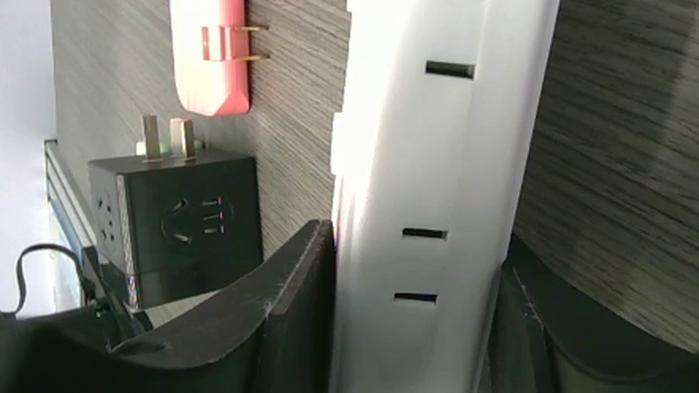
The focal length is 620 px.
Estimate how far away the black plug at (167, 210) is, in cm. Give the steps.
Physical size ≈ 7.2 cm
Edge pixels: (96, 219), (258, 200)
Size in the image = √((258 − 96)² + (219 − 200)²) = 163 px
Distance = focal length × physical size / size in the image = 620 × 7.2 / 163 = 27.4 cm
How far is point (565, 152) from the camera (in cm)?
14.9
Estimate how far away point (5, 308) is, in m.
0.78
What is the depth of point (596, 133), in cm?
14.1
